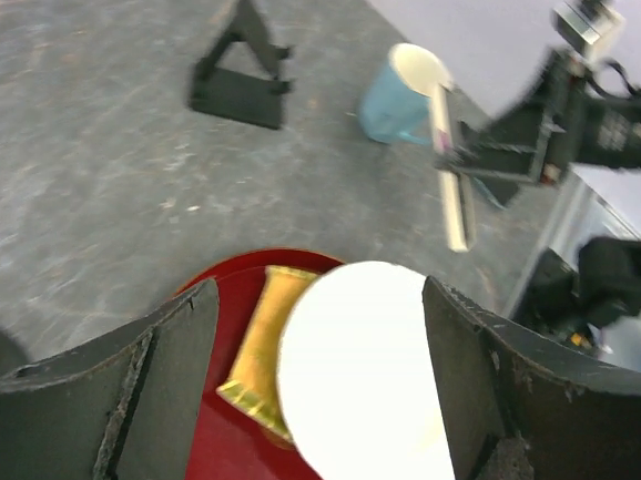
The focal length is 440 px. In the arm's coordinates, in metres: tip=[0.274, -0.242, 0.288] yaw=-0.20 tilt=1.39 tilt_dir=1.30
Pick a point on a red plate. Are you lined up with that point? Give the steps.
Red plate: at (235, 460)
Spot straight below the gripper: (214, 391)
Offset right in the picture ~ 0.028 m
Offset up in the picture ~ -0.048 m
Picture right, in the arm's axes = (cos(yaw), sin(yaw)) = (cos(-0.20), sin(-0.20)) = (0.980, -0.199)
Picture up, in the arm's axes = (-sin(yaw), cos(yaw)) = (0.199, 0.980)
Move = offset right * picture right + offset up * picture up = 0.028 * (0.980, -0.199) + (-0.048) * (0.199, 0.980) = (0.018, -0.053) m
Goal = tip + move = (0.274, -0.242) + (0.018, -0.053) = (0.292, -0.295) m
Length of the move = sqrt(0.018**2 + (-0.053)**2) = 0.056 m
Lined up (within 0.02 m)? 0.056 >= 0.02, so no
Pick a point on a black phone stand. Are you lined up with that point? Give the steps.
Black phone stand: at (223, 92)
Spot straight below the gripper: (214, 391)
Offset right in the picture ~ -0.027 m (measured parallel to the ground, though from here the point appears right of the landing spot)
Offset up in the picture ~ 0.339 m
Picture right, in the arm's axes = (cos(yaw), sin(yaw)) = (cos(-0.20), sin(-0.20)) = (0.980, -0.199)
Picture up, in the arm's axes = (-sin(yaw), cos(yaw)) = (0.199, 0.980)
Move = offset right * picture right + offset up * picture up = -0.027 * (0.980, -0.199) + 0.339 * (0.199, 0.980) = (0.041, 0.338) m
Goal = tip + move = (0.274, -0.242) + (0.041, 0.338) = (0.315, 0.096) m
Length of the move = sqrt(0.041**2 + 0.338**2) = 0.340 m
Lined up (within 0.02 m)? 0.340 >= 0.02, so no
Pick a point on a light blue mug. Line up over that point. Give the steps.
Light blue mug: at (393, 109)
Spot straight below the gripper: (214, 391)
Offset right in the picture ~ 0.169 m
Offset up in the picture ~ 0.329 m
Picture right, in the arm's axes = (cos(yaw), sin(yaw)) = (cos(-0.20), sin(-0.20)) = (0.980, -0.199)
Picture up, in the arm's axes = (-sin(yaw), cos(yaw)) = (0.199, 0.980)
Move = offset right * picture right + offset up * picture up = 0.169 * (0.980, -0.199) + 0.329 * (0.199, 0.980) = (0.231, 0.289) m
Goal = tip + move = (0.274, -0.242) + (0.231, 0.289) = (0.505, 0.047) m
Length of the move = sqrt(0.231**2 + 0.289**2) = 0.370 m
Lined up before the move (within 0.02 m)? 0.370 >= 0.02, so no
